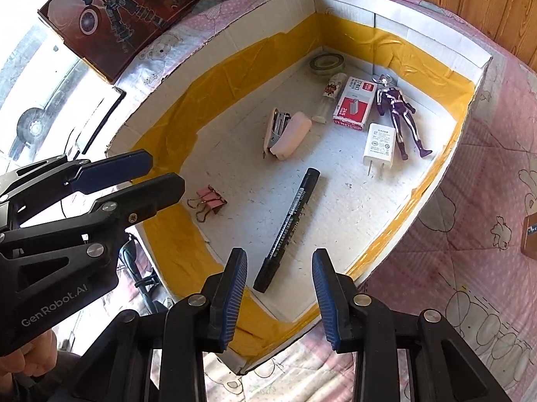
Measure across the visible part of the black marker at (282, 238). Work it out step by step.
Physical size ≈ 13.8 cm
Edge pixels: (258, 291), (314, 168)
Apparent size = √((314 − 258)² + (291 − 168)²) = 135 px
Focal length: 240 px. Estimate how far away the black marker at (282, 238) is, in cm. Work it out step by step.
Distance = focal length × physical size / apparent size = 240 × 13.8 / 135 = 24.5 cm
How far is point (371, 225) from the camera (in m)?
0.221
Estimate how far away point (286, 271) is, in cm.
22.9
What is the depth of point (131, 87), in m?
0.425
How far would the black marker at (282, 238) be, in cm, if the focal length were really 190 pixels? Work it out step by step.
Distance = focal length × physical size / apparent size = 190 × 13.8 / 135 = 19.4 cm
